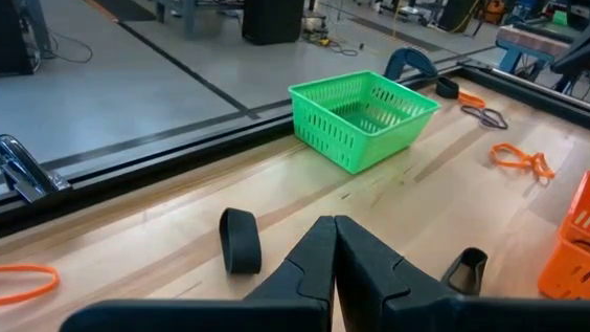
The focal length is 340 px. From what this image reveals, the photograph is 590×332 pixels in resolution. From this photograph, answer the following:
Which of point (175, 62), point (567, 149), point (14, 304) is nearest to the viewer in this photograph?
point (14, 304)

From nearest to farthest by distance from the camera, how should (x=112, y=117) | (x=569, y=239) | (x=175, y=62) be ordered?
(x=569, y=239) → (x=112, y=117) → (x=175, y=62)

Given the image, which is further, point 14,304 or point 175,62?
point 175,62

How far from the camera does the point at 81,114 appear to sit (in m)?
1.96

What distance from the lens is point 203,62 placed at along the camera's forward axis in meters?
2.88

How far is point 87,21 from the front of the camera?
3230mm

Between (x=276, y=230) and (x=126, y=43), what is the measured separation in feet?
10.58

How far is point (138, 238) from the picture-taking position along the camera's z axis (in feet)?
0.78

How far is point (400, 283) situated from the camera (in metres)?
0.06

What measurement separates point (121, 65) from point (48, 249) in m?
2.75

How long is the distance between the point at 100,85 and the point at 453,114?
2381mm

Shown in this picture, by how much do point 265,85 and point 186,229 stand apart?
100.51 inches

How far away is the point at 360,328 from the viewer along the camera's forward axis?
0.07 metres

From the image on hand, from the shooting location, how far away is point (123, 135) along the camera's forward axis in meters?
1.86

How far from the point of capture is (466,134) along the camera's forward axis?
47.4cm

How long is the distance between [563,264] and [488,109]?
0.41 metres

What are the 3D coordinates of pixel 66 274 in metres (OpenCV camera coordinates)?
(-0.139, 0.066, 0.208)

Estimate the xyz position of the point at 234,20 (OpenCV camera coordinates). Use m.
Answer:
(-0.704, -1.710, 4.040)

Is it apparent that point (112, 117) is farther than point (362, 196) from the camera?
Yes

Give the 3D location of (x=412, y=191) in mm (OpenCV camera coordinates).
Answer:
(119, 25, 339)

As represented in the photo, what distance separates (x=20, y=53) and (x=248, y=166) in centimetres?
267.9

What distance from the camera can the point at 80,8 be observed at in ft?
11.40

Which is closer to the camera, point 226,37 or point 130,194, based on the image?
point 130,194
